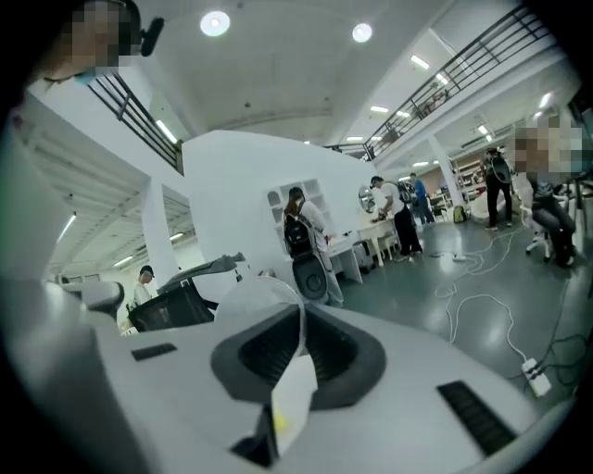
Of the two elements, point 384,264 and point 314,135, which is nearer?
point 384,264

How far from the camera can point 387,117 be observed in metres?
4.971

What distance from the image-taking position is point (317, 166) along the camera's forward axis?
2488 mm

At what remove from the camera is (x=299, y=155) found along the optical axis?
243.3cm

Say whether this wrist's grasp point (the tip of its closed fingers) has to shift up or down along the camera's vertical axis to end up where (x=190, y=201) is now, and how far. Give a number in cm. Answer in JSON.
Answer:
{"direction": "up", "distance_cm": 61.9}

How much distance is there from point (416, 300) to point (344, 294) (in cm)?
95.3

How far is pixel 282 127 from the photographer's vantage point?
5.123 meters

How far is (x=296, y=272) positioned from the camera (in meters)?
1.348

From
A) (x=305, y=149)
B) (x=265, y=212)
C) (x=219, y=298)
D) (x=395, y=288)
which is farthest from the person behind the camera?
(x=305, y=149)

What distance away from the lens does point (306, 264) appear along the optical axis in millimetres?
1359

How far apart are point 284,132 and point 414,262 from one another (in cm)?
678.7

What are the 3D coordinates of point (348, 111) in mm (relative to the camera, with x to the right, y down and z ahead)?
(1841, -4961, 4374)

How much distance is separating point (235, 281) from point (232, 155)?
7.453 feet

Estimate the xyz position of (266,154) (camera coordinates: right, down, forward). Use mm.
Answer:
(-670, -1474, 2300)

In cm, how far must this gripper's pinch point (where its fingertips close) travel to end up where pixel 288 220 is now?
131.6

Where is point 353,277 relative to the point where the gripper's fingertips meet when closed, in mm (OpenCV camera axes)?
(851, 664, 2098)

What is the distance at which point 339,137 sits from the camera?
18.774ft

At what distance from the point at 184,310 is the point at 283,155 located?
260.7 centimetres

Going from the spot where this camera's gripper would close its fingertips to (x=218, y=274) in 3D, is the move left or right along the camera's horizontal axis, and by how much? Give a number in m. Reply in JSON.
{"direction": "left", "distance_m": 0.621}

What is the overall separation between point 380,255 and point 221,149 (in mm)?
3459

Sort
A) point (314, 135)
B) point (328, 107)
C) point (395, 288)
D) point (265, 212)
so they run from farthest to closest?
point (314, 135), point (328, 107), point (265, 212), point (395, 288)

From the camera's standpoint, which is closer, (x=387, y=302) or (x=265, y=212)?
(x=387, y=302)

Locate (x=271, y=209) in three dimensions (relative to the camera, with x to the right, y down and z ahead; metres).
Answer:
(-0.490, -0.382, 2.085)

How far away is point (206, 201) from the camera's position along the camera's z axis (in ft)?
6.640

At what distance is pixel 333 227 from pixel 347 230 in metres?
0.346

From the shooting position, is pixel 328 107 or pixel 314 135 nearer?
pixel 328 107

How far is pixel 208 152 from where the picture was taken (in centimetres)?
208.0
